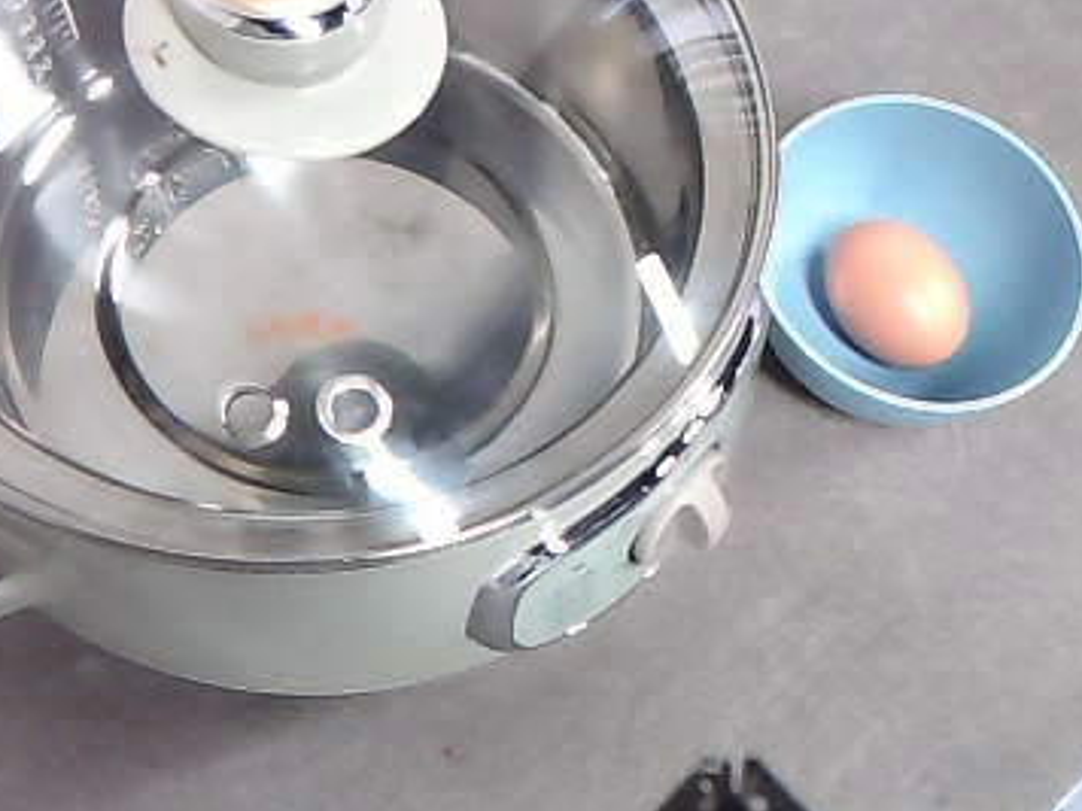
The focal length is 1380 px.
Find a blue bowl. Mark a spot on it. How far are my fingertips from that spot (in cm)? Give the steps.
Where the fingertips would meet: at (729, 805), depth ≈ 13.3 cm
Blue bowl: at (907, 159), depth ≈ 49.4 cm
Ahead = object depth - fingertip depth = 49.4 - 13.3 = 36.1 cm
Right of the fingertips ≈ 6.3 cm
Down from the fingertips ≈ -15.9 cm
Distance = √(ahead² + right² + down²) = √(36.1² + 6.3² + (-15.9)²) = 39.9 cm
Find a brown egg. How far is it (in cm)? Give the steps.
Location: (901, 299)
Edges: (899, 223), (899, 366)
Span in pixels = 366 - 223 = 143 px
Actual span ≈ 5.2 cm
Distance from the camera = focal length × actual span / span in pixels = 1380 × 5.2 / 143 = 50.2 cm
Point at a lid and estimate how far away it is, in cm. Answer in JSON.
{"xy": [95, 265], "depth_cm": 42.4}
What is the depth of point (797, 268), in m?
0.50
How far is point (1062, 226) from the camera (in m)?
0.47
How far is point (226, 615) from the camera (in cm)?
33.5
